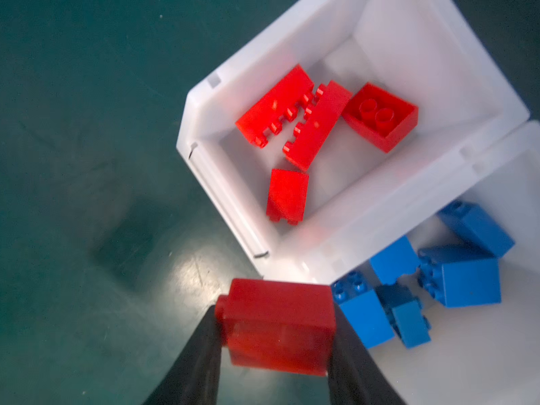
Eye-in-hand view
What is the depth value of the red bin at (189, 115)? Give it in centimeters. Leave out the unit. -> 14.5
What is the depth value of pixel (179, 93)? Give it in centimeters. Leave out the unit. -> 21.2
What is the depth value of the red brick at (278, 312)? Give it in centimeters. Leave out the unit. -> 7.9
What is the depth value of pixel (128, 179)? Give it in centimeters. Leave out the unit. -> 22.0
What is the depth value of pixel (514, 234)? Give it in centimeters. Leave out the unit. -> 17.8
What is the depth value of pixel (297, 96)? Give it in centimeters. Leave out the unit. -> 17.3
